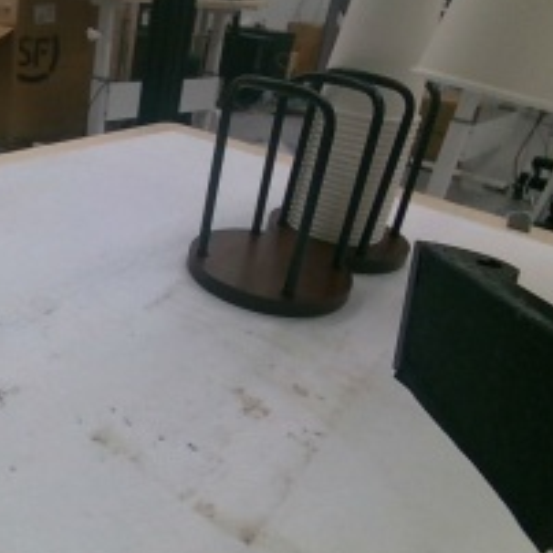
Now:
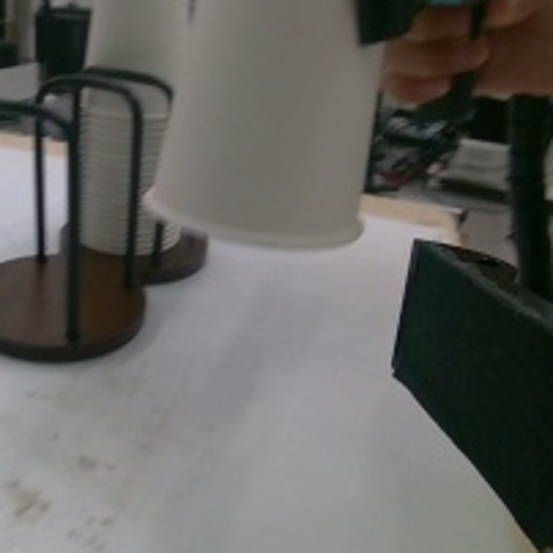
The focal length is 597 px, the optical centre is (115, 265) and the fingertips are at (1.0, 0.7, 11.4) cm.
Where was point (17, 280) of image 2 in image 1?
[235, 244]
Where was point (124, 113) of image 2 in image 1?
[366, 112]
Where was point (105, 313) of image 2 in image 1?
[315, 283]
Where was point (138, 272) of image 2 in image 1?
[345, 257]
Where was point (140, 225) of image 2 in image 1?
[358, 217]
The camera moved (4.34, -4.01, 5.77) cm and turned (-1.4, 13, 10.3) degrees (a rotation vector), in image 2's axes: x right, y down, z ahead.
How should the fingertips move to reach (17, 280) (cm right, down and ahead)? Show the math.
Match in image 1: (235, 244)
Lens distortion: small
Without the rotation = (235, 244) rotated by (1.4, -13, -10.3) degrees = (92, 221)
Disparity in x = 92 − 17 = 75 px
Pixels from centre = 92 − 115 = -23 px
Depth = (focal length × move right − pixels from centre × move ahead) ÷ disparity = (597 × 4.34 − (-23) × 5.77) ÷ 75 = (2590.98 − (-132.71)) ÷ 75 = 2723.69 ÷ 75 = 36.3 cm
Right of the camera = (x − centre x) × depth ÷ focal length = (17 − 115) × 36.3 ÷ 597 = -6.0 cm
Down from the camera = (y − centre y) × depth ÷ focal length = (280 − 265) × 36.3 ÷ 597 = 0.9 cm
Offset = (right, down, depth) − fingertips = (-6.0, 0.9, 36.3) − (1.0, 0.7, 11.4) = (-7.0, 0.2, 24.9) cm
If I closed now, would that point be between the fingertips? no
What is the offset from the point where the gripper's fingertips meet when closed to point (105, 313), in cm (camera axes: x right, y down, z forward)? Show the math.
Match in image 1: (315, 283)
Lens distortion: small
Without the rotation = (315, 283) rotated by (1.4, -13, -10.3) degrees = (172, 245)
Disparity in y = 245 − 313 = -68 px
Pixels from centre = 245 − 265 = -20 px
Depth = (focal length × move down − pixels from centre × move ahead) ÷ disparity = (597 × (-4.01) − (-20) × 5.77) ÷ (-68) = (-2393.97 − (-115.4)) ÷ (-68) = -2278.57 ÷ (-68) = 33.5 cm
Right of the camera = (x − centre x) × depth ÷ focal length = (105 − 115) × 33.5 ÷ 597 = -0.6 cm
Down from the camera = (y − centre y) × depth ÷ focal length = (313 − 265) × 33.5 ÷ 597 = 2.7 cm
Offset = (right, down, depth) − fingertips = (-0.6, 2.7, 33.5) − (1.0, 0.7, 11.4) = (-1.6, 2.0, 22.1) cm
If I closed now, would that point be between the fingertips? no
